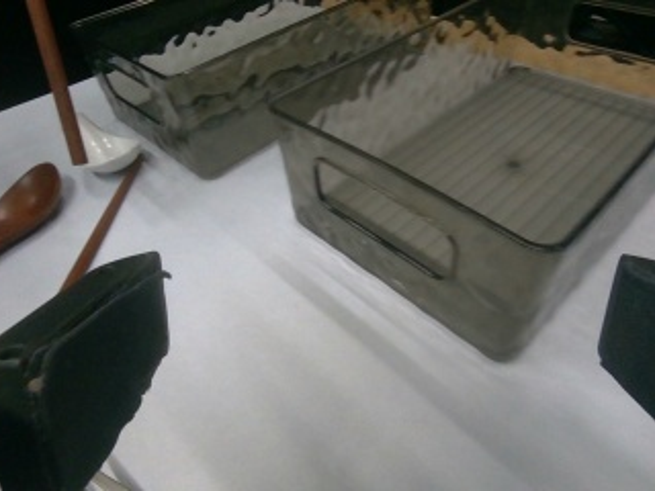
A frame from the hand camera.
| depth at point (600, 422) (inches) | 7 |
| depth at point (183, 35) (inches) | 16 |
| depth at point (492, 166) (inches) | 11 |
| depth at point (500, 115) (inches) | 13 |
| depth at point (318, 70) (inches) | 13 |
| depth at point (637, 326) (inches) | 3 |
